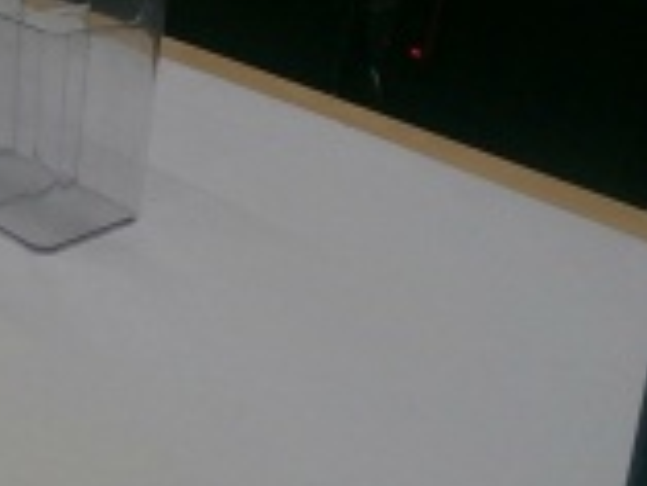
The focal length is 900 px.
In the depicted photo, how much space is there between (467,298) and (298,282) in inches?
2.76

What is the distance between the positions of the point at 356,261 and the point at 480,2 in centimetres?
174.1

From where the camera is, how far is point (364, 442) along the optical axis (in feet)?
0.918

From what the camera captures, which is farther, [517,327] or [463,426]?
[517,327]

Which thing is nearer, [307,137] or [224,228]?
[224,228]

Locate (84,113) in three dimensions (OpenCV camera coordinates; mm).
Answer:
(-90, -50, 333)

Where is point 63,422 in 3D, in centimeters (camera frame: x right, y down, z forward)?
(-7.5, 5.2, 25.0)

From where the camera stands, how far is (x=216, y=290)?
1.121 ft

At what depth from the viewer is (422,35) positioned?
2113 mm

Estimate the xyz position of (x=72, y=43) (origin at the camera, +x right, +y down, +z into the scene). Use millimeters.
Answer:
(-89, -72, 315)

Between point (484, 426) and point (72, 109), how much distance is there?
18.2 centimetres

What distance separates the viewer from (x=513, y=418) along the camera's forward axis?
0.311m

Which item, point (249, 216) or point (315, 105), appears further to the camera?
point (315, 105)

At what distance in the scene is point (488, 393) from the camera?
321mm

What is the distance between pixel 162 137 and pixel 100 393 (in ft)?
0.764

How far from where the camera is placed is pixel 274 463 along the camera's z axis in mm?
259

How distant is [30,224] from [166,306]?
0.214ft

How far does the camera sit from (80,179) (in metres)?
0.344

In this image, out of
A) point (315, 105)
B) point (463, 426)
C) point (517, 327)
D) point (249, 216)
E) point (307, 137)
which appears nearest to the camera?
point (463, 426)

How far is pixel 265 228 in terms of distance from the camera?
0.402m

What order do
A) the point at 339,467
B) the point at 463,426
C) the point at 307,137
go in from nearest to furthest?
the point at 339,467
the point at 463,426
the point at 307,137

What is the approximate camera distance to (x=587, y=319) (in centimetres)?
39.1

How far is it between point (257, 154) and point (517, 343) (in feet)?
0.595
